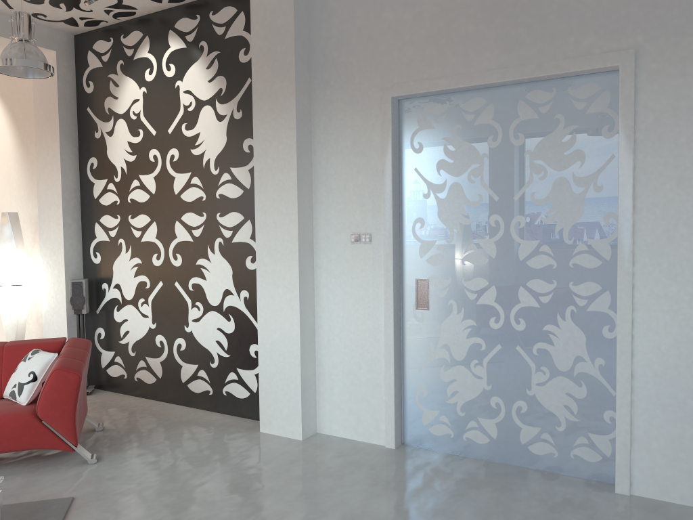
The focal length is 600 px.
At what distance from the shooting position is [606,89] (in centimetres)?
353

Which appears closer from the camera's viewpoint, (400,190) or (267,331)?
(400,190)

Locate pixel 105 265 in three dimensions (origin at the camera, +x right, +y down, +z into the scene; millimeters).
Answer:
(-2347, 49, 5839)

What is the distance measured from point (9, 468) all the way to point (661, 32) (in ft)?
15.9

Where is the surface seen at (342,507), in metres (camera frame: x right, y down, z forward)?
(-0.02, 1.40, 3.39)

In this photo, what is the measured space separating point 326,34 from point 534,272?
7.44 feet

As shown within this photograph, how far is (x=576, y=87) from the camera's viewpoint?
362 cm

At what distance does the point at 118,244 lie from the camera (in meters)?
5.72

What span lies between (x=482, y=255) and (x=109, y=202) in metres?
3.68

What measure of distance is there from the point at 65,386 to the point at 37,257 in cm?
296

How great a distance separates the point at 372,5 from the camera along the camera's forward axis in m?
4.19

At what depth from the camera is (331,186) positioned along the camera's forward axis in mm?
4449

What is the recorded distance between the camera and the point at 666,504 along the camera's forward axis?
3.36 metres

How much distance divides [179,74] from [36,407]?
2.92 meters

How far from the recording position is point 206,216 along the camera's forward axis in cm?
511

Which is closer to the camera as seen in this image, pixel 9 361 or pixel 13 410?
pixel 13 410

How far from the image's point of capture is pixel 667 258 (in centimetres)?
333

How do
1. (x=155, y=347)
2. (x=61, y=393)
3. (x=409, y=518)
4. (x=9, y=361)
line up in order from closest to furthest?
1. (x=409, y=518)
2. (x=61, y=393)
3. (x=9, y=361)
4. (x=155, y=347)

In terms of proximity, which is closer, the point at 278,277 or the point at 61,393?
the point at 61,393

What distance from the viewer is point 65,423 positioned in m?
3.99

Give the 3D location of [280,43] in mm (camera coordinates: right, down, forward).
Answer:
(-481, -1575, 4372)

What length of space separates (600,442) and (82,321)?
15.3 ft

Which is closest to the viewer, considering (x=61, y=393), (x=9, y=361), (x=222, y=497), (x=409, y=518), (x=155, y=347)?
(x=409, y=518)
